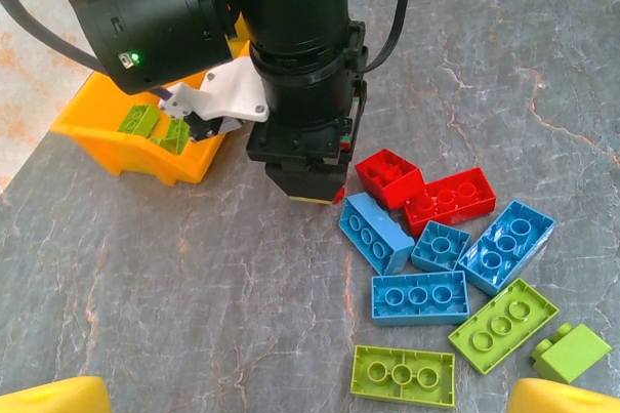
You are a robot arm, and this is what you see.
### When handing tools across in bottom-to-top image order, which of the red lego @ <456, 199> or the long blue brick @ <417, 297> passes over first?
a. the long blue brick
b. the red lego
a

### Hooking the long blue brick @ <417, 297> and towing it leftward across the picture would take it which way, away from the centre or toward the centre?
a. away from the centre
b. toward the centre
b

